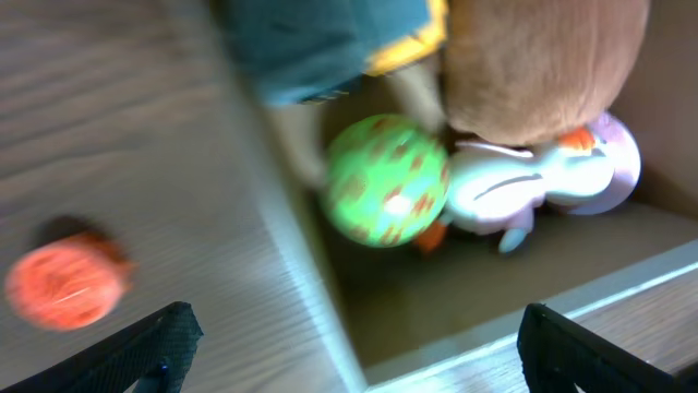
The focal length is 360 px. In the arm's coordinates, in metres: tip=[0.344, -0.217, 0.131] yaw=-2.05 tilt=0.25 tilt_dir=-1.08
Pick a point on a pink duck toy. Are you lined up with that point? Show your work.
Pink duck toy: pixel (575, 173)
Going straight down, the gripper lands at: (325, 221)
Error right in the picture ≈ 0.128 m
Error up in the picture ≈ 0.025 m
Picture right, in the arm's axes = (cos(yaw), sin(yaw)) = (cos(-2.05), sin(-2.05)) = (-0.461, -0.887)
Picture up, in the arm's axes = (-sin(yaw), cos(yaw)) = (0.887, -0.461)
Move = error right * picture right + error up * picture up = 0.128 * (-0.461, -0.887) + 0.025 * (0.887, -0.461) = (-0.037, -0.125) m
New position = tip + move = (0.344, -0.217) + (-0.037, -0.125) = (0.307, -0.342) m
Distance to move = sqrt((-0.037)^2 + (-0.125)^2) = 0.130 m
Lined up (within 0.02 m)? 0.130 >= 0.02, so no
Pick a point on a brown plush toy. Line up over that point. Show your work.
Brown plush toy: pixel (541, 54)
Going straight down, the gripper lands at: (325, 221)
Error right in the picture ≈ 0.084 m
Error up in the picture ≈ 0.077 m
Picture right, in the arm's axes = (cos(yaw), sin(yaw)) = (cos(-2.05), sin(-2.05)) = (-0.461, -0.887)
Picture up, in the arm's axes = (-sin(yaw), cos(yaw)) = (0.887, -0.461)
Move = error right * picture right + error up * picture up = 0.084 * (-0.461, -0.887) + 0.077 * (0.887, -0.461) = (0.030, -0.110) m
New position = tip + move = (0.344, -0.217) + (0.030, -0.110) = (0.374, -0.327) m
Distance to move = sqrt(0.030^2 + (-0.110)^2) = 0.114 m
Lined up already (within 0.02 m)? 0.114 >= 0.02, so no
